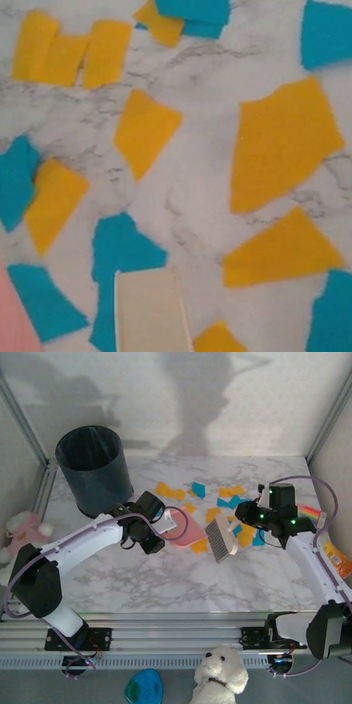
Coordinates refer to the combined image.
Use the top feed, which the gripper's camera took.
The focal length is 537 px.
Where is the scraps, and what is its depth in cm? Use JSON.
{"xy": [283, 141], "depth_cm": 30.2}
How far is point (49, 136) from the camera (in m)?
0.41
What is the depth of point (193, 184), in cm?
33.1
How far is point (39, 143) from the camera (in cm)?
41.8
